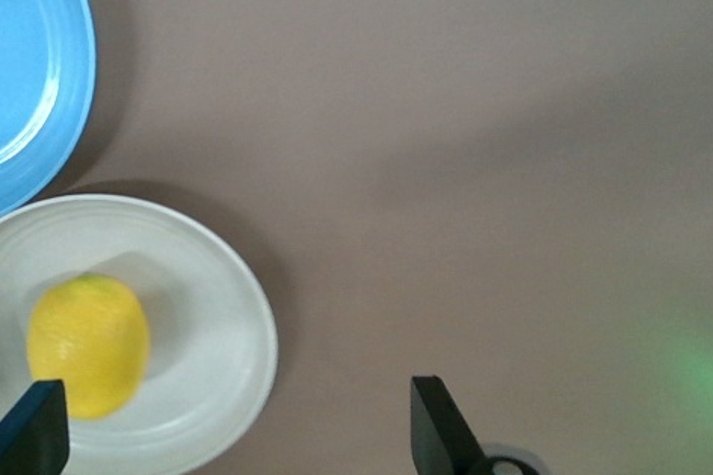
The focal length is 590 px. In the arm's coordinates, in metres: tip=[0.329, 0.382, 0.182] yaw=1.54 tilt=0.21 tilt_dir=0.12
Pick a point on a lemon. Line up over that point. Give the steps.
Lemon: pixel (88, 338)
Going straight down, the gripper lands at: (245, 178)
Gap right in the image ≈ -0.082 m
Gap up in the image ≈ -0.066 m
Image right, in the arm's axes = (cos(yaw), sin(yaw)) = (cos(1.54), sin(1.54)) = (0.031, 1.000)
Image up, in the arm's axes = (-sin(yaw), cos(yaw)) = (-1.000, 0.031)
Move = gap right * image right + gap up * image up = -0.082 * (0.031, 1.000) + (-0.066) * (-1.000, 0.031) = (0.063, -0.084) m
Target = tip + move = (0.329, 0.382) + (0.063, -0.084) = (0.392, 0.298) m
Distance to move = sqrt(0.063^2 + (-0.084)^2) = 0.105 m
Lined up before moving (within 0.02 m)? 0.105 >= 0.02, so no
